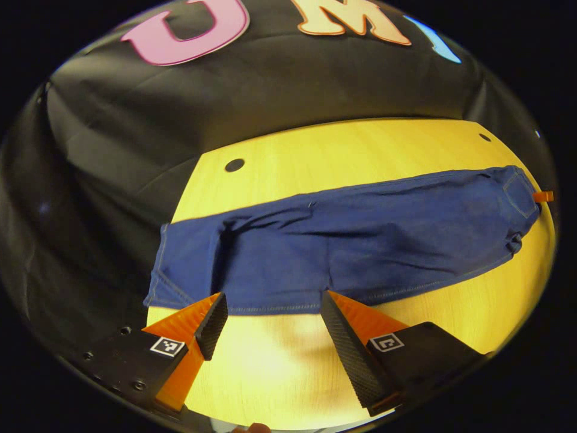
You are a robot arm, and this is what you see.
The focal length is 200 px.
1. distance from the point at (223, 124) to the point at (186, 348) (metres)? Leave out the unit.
0.439
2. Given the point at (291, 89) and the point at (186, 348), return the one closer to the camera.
point at (186, 348)
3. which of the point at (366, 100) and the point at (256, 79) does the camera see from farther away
point at (366, 100)
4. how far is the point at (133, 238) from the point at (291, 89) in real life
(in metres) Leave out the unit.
0.692
